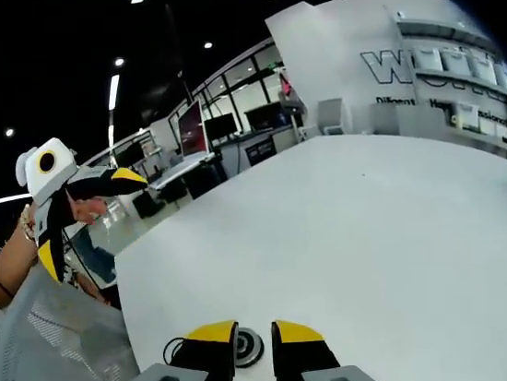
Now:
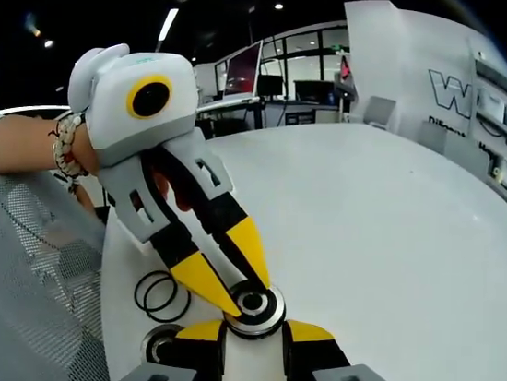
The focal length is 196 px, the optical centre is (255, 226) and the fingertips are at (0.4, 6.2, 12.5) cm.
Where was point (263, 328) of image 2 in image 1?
[250, 358]
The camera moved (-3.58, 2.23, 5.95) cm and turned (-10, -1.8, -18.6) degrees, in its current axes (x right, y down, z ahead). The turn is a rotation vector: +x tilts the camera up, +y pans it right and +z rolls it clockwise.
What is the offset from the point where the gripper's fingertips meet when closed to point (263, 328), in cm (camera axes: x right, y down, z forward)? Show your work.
Same point in image 1: (250, 358)
Lens distortion: too large to triangulate
Depth ~ 10.8 cm
Right of the camera ~ 0.5 cm
Down from the camera ~ 6.2 cm
From the fingertips = (right, down, depth) - fingertips = (0.5, 6.2, 10.8) - (0.4, 6.2, 12.5) = (0.1, 0.0, -1.7) cm
Between the fingers? yes
